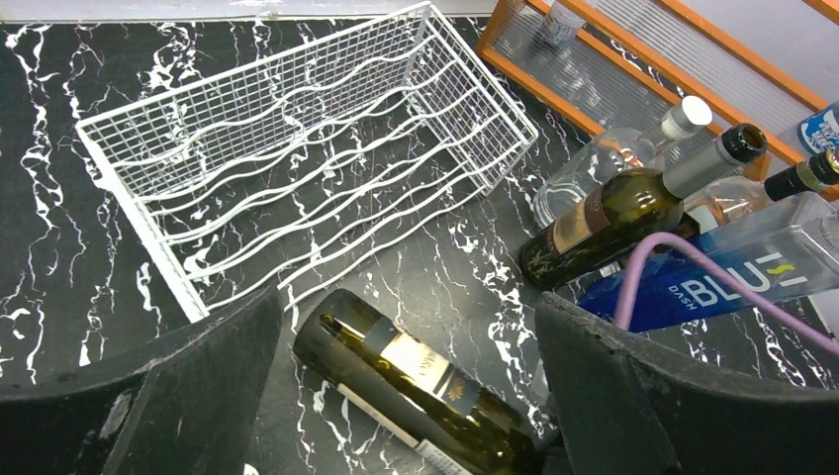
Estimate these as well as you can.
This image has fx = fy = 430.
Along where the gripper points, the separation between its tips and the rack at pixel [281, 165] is 33 cm.
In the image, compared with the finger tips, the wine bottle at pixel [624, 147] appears higher.
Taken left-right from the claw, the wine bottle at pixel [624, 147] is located 23 cm right.
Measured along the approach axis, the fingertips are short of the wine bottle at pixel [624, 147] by 29 cm.
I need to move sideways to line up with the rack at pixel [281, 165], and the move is 16 cm left.
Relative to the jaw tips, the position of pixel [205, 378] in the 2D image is lower.
